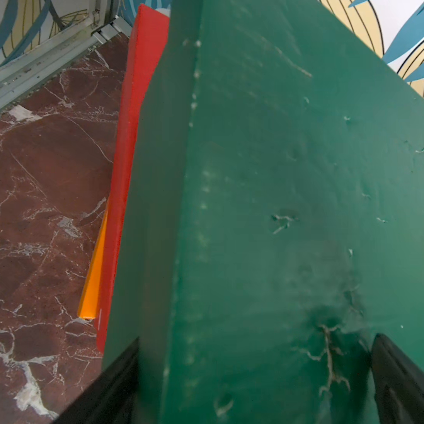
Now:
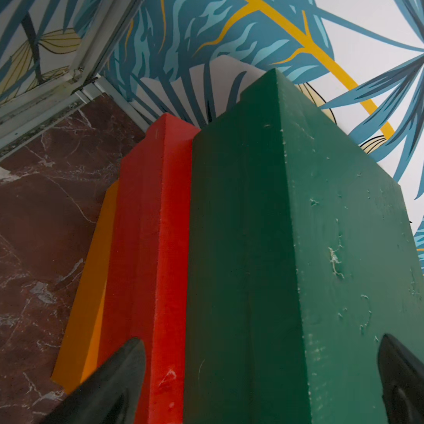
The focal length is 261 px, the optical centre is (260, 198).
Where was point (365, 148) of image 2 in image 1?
[419, 53]
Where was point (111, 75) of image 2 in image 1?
[128, 13]
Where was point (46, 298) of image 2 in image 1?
[72, 232]
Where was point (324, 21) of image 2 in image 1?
out of view
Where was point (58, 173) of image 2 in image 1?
[77, 114]
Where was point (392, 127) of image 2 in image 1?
out of view
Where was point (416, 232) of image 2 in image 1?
out of view
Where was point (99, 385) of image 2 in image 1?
on the gripper
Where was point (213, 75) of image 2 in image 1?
out of view
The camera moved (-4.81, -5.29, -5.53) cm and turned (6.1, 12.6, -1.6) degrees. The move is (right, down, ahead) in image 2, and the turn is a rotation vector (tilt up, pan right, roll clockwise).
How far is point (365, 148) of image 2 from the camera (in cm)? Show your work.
Match in image 1: (419, 53)
Lens distortion: small, but non-square pixels can throw off triangulation
Depth by eye ≈ 45.0 cm
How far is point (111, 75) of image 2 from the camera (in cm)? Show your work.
Match in image 1: (128, 13)
Lens distortion: small, but non-square pixels can throw off triangulation
Depth by eye ≈ 49.3 cm
